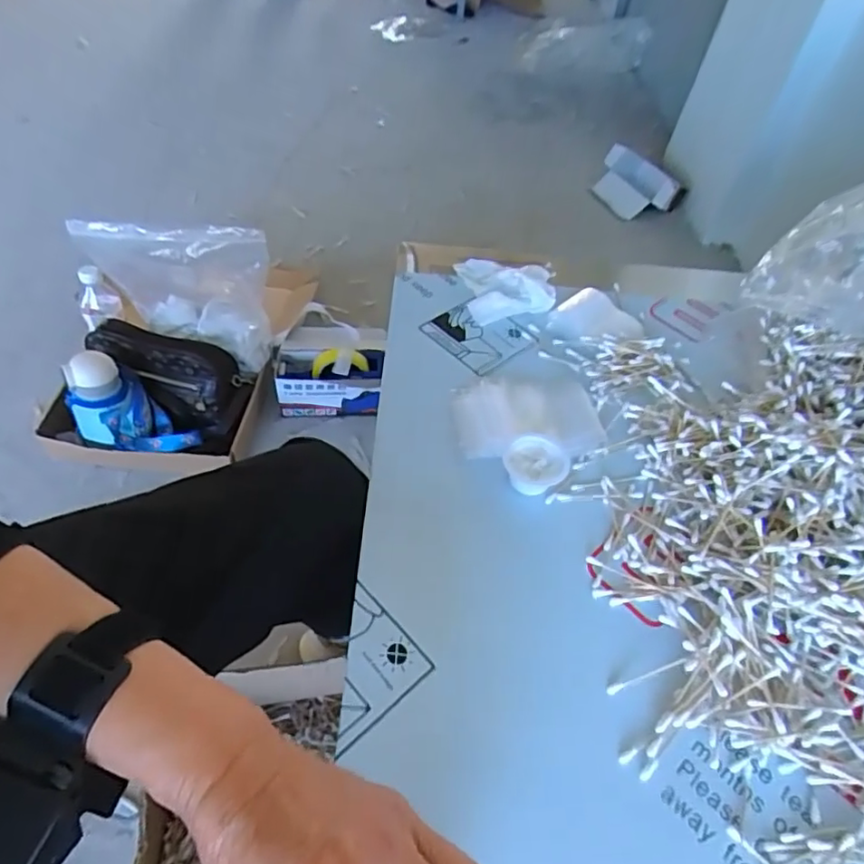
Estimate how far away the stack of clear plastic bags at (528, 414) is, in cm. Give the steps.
Endpoints: (454, 420), (599, 419)
Physical span: about 13.0 cm
Apparent span = sqrt((599 - 454)^2 + (420 - 419)^2) = 145 px
Focal length: about 590 px
Depth = focal length * physical span / apparent span = 590 * 13.0 / 145 = 52.9 cm
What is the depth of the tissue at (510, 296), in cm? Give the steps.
Endpoints: (456, 274), (551, 274)
Physical span: about 10.5 cm
Apparent span = 551 - 456 = 95 px
Depth = focal length * physical span / apparent span = 590 * 10.5 / 95 = 65.2 cm
